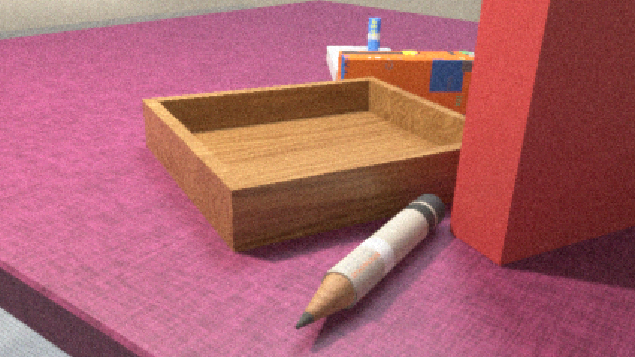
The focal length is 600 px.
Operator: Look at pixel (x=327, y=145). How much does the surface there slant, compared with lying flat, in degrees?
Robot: about 0 deg
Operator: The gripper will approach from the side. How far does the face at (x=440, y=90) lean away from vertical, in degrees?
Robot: about 0 deg
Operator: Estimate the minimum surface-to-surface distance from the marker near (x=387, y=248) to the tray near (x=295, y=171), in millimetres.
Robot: about 8 mm
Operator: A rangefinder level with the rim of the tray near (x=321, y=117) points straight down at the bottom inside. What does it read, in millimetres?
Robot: about 24 mm
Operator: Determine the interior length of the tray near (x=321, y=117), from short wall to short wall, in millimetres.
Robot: about 162 mm
